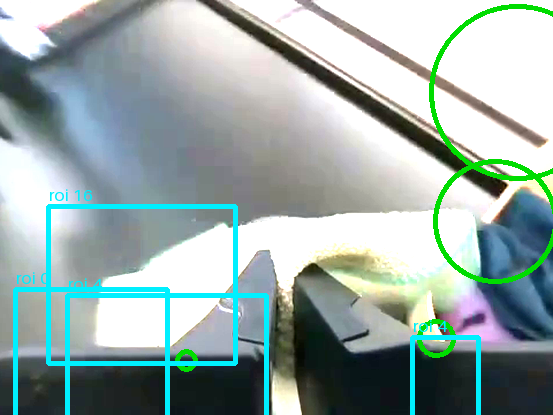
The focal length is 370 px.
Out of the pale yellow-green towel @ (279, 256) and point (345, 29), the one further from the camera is point (345, 29).
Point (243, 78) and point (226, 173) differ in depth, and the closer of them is point (226, 173).
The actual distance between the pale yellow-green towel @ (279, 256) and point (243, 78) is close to 0.564 m.
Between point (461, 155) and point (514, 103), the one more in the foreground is point (461, 155).
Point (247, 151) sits 0.536 m from the camera.
